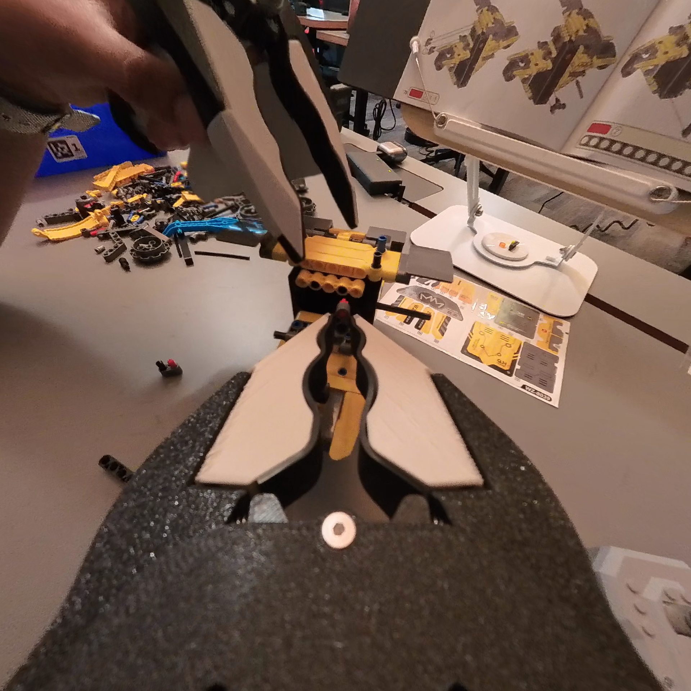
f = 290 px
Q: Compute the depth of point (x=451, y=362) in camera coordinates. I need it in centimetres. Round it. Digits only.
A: 28
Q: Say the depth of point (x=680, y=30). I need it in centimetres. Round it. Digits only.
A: 19
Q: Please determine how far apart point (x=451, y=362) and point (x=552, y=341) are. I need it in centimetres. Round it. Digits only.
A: 12
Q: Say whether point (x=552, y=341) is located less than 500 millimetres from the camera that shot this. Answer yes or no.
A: Yes.
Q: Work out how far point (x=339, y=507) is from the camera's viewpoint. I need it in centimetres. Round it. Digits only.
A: 19
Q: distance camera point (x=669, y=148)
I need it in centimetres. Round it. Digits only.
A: 21
